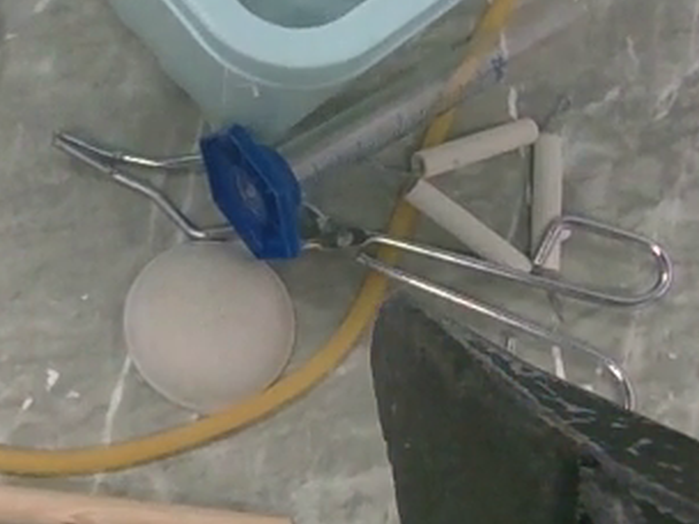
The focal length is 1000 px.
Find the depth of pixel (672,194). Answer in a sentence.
Measured from the camera, pixel (672,194) is 430 millimetres away.
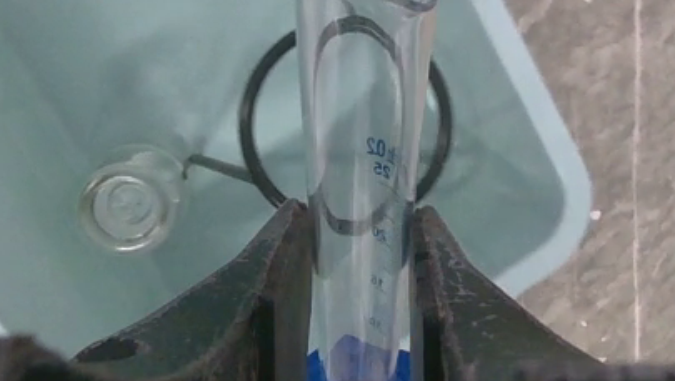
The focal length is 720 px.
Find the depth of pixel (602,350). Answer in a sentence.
Measured from the camera, pixel (602,350) is 449 millimetres away.
